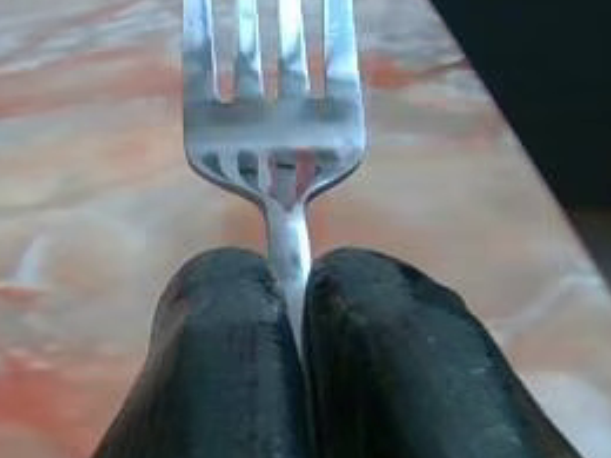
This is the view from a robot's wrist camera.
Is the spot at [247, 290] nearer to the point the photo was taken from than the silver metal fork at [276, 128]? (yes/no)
Yes
